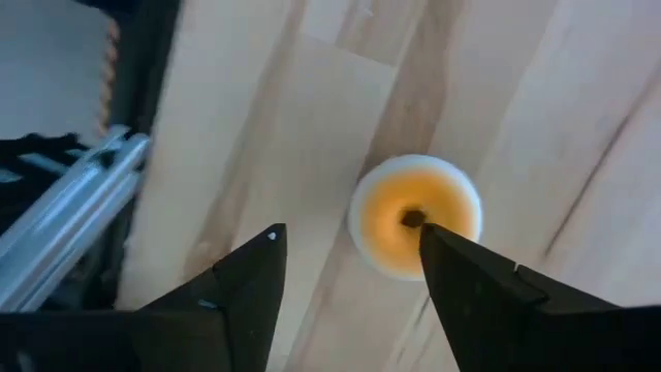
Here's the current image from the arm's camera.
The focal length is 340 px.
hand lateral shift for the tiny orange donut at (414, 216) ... Right: 0.024 m.
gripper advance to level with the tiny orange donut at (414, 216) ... 0.027 m.
